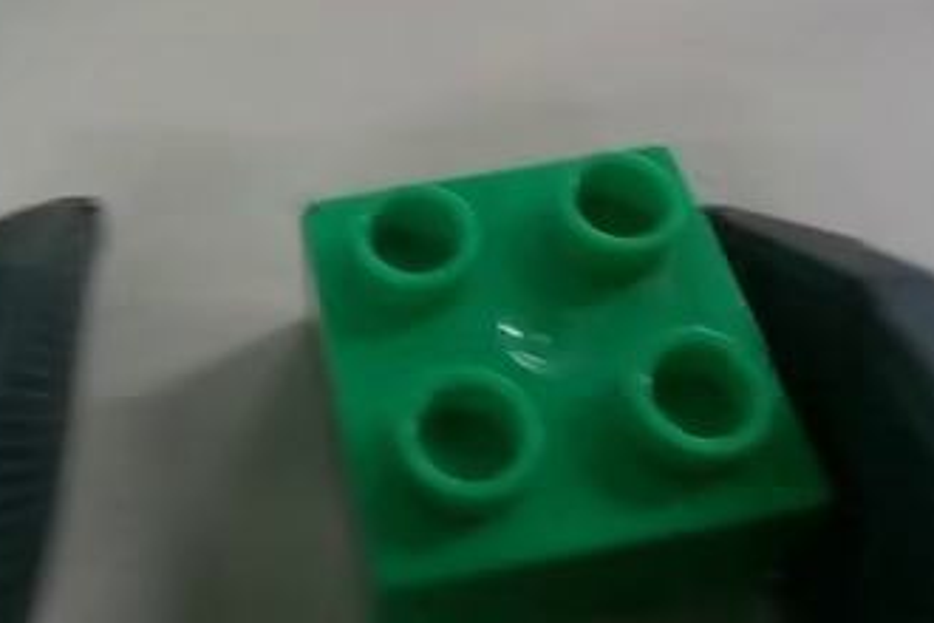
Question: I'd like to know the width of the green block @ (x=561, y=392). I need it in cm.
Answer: 3.1 cm

